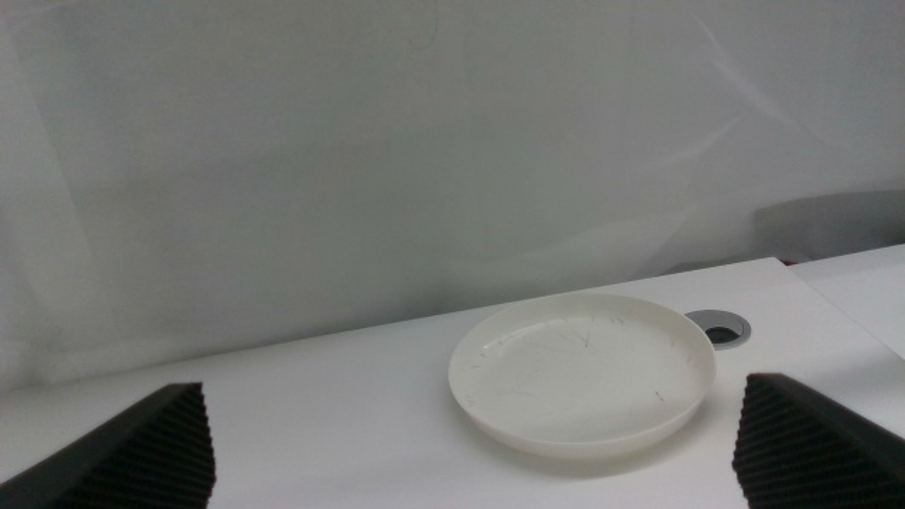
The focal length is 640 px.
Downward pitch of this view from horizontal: 21°
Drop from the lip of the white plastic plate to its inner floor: 0.016 m
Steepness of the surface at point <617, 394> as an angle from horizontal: 2°
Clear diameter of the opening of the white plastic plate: 0.179 m
